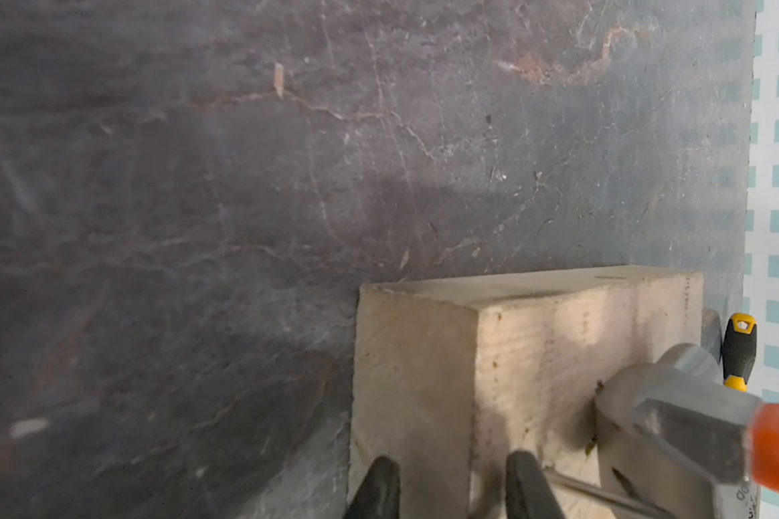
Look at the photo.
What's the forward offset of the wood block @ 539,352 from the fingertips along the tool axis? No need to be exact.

Around 2 cm

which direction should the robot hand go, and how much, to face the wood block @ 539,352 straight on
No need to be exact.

2 cm to the right; 2 cm up

